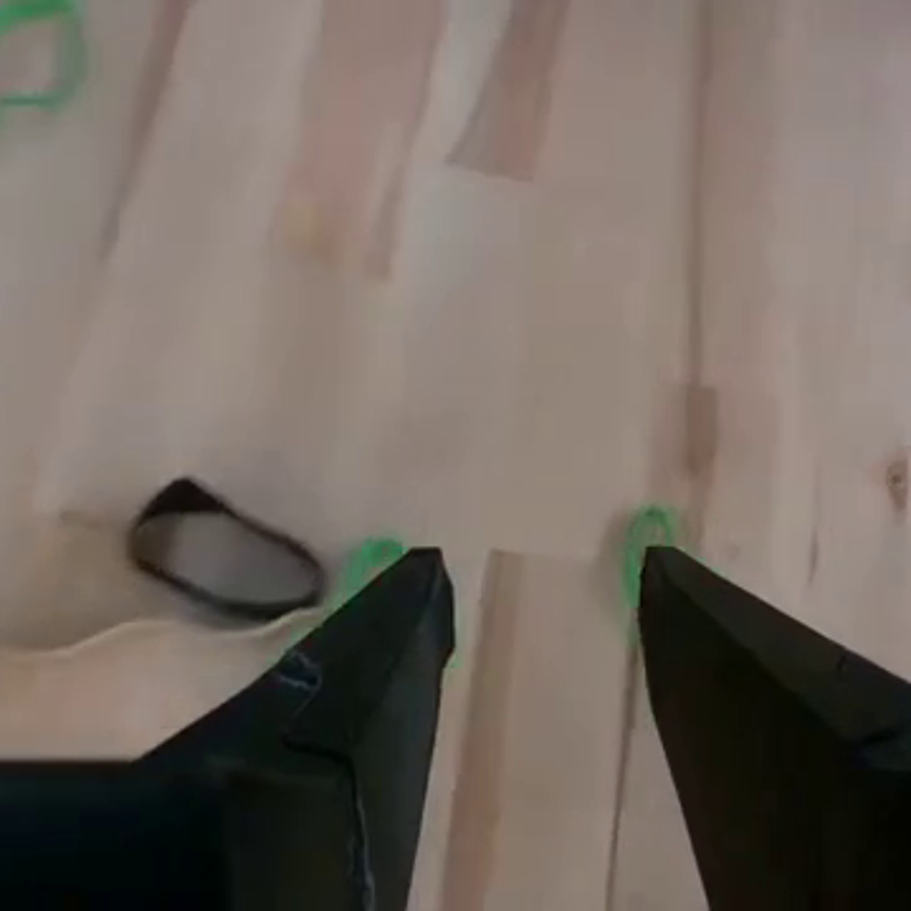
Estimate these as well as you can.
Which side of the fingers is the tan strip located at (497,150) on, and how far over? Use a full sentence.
To be in line with the tan strip located at (497,150), the fingertips should slide 0.6cm left.
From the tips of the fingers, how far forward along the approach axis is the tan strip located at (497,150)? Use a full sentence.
The gripper's remaining advance to be level with the tan strip located at (497,150) is 20.8cm.
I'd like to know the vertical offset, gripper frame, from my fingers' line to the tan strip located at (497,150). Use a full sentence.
In the wrist view, the vertical jog that puts the tool tip in line with the tan strip located at (497,150) is 5.3cm up.
